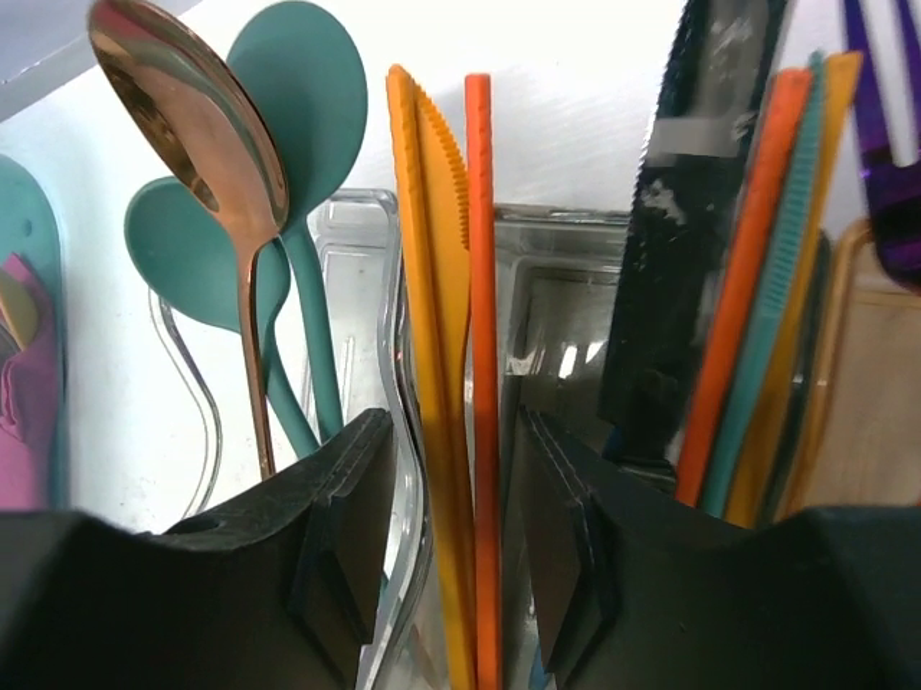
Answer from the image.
1. To make the copper spoon near (196, 115)'s bounding box enclose the fork near (894, 187) as well, do you extend it on the left or right side?
Right
2. If a torch held at the camera lights two identical objects, which ends up lit more weakly, the teal spoon near (187, 265) or the fork near (894, 187)?
The teal spoon
3. The teal spoon near (187, 265) would end up on which side, right or left, if the picture were turned through 180°?
Right
4. Which way should a wrist camera swing, left or right, to re-center its view from the copper spoon near (196, 115) to the fork near (894, 187)?
Right
5. Reading the photo as a north-up map, which of the copper spoon near (196, 115) or the teal spoon near (187, 265) would you reach first when walking in from its southern edge?
The teal spoon
6. Would the teal spoon near (187, 265) need a longer hook than the fork near (894, 187) to pull it in to the camera?
Yes
